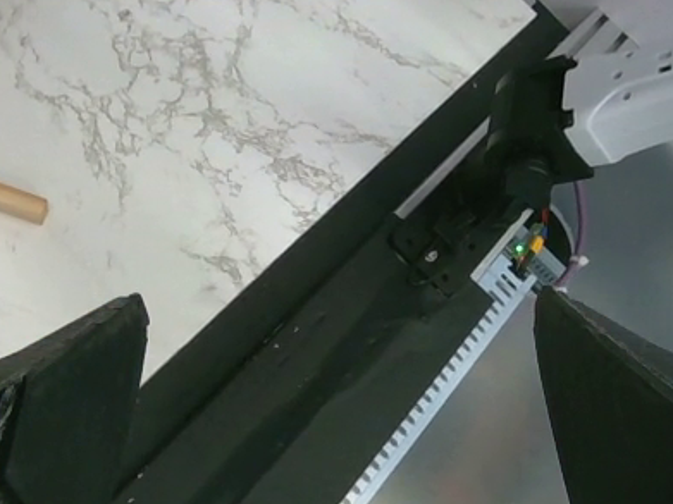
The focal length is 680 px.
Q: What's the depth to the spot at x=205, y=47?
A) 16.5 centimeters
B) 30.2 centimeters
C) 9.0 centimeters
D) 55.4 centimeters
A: D
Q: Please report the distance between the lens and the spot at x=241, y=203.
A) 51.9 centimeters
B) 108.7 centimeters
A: A
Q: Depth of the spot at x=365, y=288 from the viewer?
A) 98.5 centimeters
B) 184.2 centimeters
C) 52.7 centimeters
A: C
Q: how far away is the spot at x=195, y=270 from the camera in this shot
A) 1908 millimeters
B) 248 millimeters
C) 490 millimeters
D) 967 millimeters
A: C
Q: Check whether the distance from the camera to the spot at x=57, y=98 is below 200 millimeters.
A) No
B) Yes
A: A
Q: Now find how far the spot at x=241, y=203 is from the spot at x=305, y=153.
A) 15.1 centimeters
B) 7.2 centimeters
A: B
